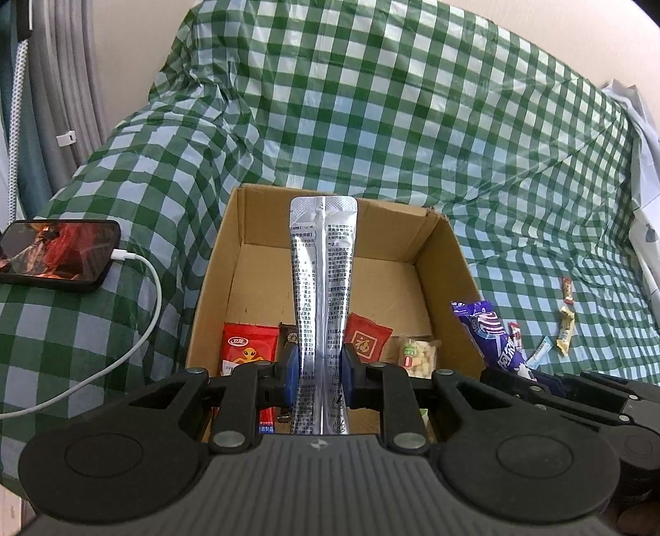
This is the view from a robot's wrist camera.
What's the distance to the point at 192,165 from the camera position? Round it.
Depth: 15 inches.
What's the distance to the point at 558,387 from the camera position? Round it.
Depth: 6 inches.
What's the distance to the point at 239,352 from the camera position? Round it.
Depth: 12 inches.
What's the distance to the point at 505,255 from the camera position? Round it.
Depth: 21 inches.
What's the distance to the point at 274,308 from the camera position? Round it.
Depth: 15 inches.
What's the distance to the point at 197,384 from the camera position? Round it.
Depth: 3 inches.
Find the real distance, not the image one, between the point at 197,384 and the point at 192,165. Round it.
That's roughly 15 inches.
